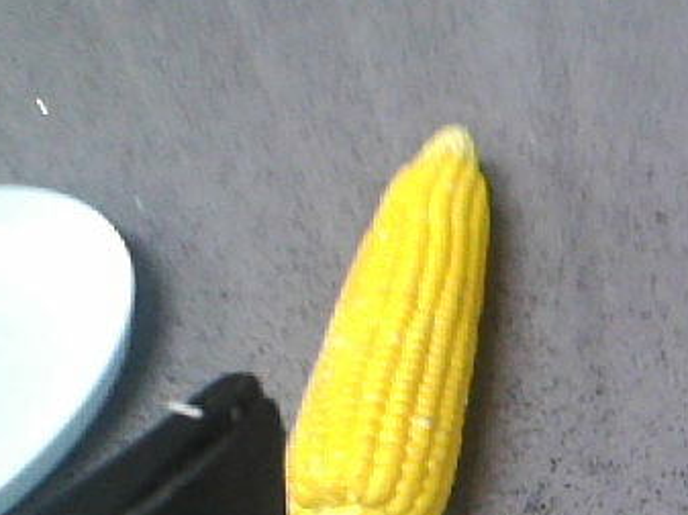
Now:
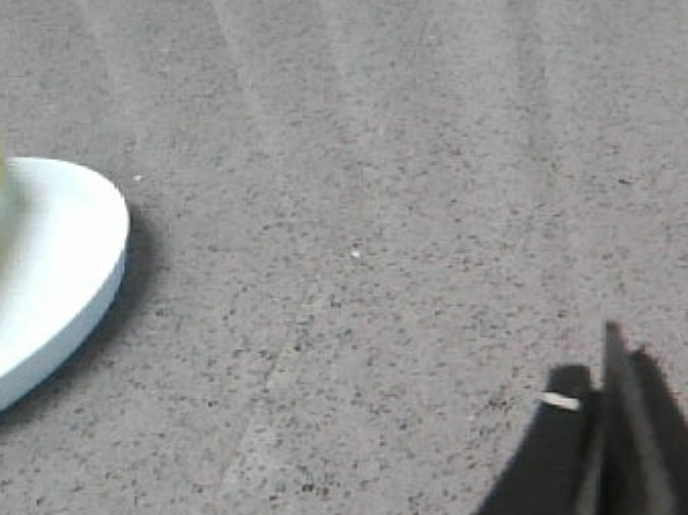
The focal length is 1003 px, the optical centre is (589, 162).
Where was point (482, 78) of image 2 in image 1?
[502, 78]
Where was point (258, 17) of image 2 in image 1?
out of view
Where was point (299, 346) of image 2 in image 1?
hidden
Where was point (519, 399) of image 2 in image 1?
[560, 502]
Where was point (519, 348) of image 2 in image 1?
[556, 434]
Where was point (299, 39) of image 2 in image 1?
[302, 22]
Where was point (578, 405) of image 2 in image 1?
on the gripper
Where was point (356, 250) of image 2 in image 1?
hidden
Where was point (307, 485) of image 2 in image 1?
out of view
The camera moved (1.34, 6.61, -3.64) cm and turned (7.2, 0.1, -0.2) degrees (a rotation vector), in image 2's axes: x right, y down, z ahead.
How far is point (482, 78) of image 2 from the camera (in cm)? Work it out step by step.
Match in image 1: (502, 78)
Lens distortion: small
Without the rotation = (502, 78) rotated by (-7.2, -0.1, 0.2) degrees = (501, 204)
Shift in y = 204 - 78 = 126 px
Pixels from centre = 204 - 162 = 42 px
Depth = (focal length · move down - pixels from centre · move ahead) / shift = (1003 · 6.61 - 42 · (-3.64)) / 126 = (6629.83 - (-152.88)) / 126 = 6782.71 / 126 = 53.8 cm
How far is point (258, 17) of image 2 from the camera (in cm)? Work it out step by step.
Match in image 1: out of view, so can't triangulate
Depth by eye ≈ 63.3 cm
